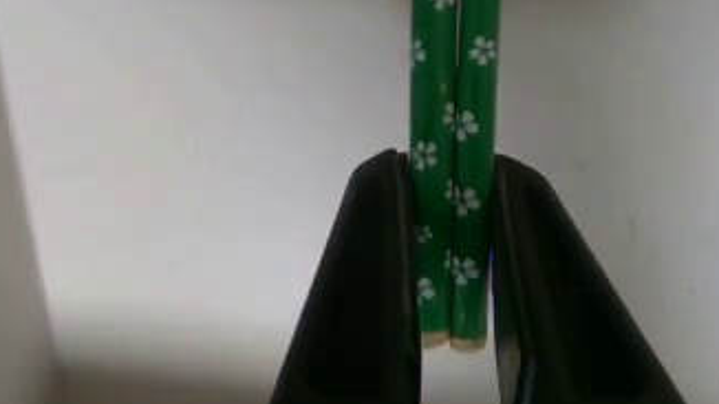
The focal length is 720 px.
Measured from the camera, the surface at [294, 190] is 187mm away.
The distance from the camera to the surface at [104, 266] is 208mm.
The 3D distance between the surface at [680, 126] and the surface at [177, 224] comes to 130mm.
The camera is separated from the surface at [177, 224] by 197mm.
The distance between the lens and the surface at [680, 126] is 165mm.
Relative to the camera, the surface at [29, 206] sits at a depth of 200mm.
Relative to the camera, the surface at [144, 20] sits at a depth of 169mm.
